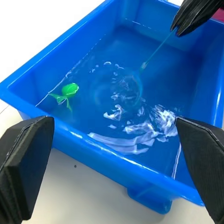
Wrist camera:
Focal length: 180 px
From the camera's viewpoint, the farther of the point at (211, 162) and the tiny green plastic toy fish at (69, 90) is the tiny green plastic toy fish at (69, 90).
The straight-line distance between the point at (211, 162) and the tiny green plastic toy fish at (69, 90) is 0.184 metres.
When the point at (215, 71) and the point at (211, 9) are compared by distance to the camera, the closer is the point at (211, 9).
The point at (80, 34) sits 0.224 metres from the camera.
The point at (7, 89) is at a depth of 0.150 metres.
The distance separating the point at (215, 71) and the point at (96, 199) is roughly 0.204 metres.
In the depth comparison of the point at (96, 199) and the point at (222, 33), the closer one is the point at (96, 199).
